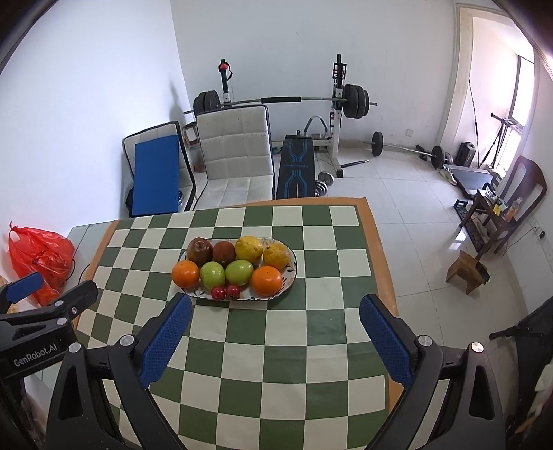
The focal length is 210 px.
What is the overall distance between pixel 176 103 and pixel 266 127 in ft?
4.069

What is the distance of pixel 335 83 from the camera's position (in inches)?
57.24

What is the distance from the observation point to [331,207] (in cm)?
58.9

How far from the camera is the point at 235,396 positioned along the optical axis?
305 millimetres

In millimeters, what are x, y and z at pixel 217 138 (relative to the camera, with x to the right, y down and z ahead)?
(-315, -528, 1052)

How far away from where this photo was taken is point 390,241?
1364mm

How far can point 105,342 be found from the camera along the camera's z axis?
35.5cm

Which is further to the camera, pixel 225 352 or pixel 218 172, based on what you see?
pixel 218 172

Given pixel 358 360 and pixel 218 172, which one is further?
pixel 218 172

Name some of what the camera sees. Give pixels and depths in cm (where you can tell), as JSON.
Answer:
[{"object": "green-and-cream checkered table", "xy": [283, 350], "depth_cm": 36.2}, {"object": "white chair", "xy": [235, 156], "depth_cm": 112.6}, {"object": "oval patterned plate", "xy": [293, 268], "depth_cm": 44.7}, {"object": "red plastic bag", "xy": [41, 258]}, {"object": "weight bench", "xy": [297, 166], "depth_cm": 167.8}]

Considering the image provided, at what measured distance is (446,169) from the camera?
71.67 inches

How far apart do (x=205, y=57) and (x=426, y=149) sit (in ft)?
9.143

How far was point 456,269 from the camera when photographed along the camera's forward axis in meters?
1.003

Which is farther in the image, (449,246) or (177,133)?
(449,246)

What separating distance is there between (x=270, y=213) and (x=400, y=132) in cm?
236.1

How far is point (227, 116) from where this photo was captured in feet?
3.188

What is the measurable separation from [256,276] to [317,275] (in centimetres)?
13.9

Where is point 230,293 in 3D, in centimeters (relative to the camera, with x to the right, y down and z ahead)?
(-8.7, 11.3, 39.6)
